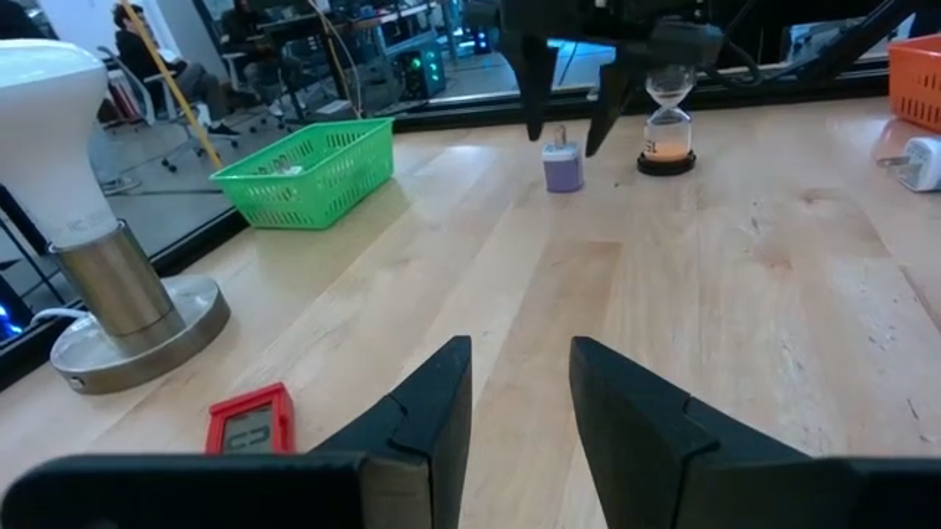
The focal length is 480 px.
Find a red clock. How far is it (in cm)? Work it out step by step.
Position in the image: (250, 419)
Endpoints: (210, 418), (291, 418)
Size in the image = 291 − 210 = 81 px
Actual size ≈ 3.7 cm
Depth = focal length × actual size ÷ size in the image = 480 × 3.7 ÷ 81 = 21.9 cm
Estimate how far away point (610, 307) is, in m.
0.256
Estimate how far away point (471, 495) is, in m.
0.177
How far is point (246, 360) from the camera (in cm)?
27.5
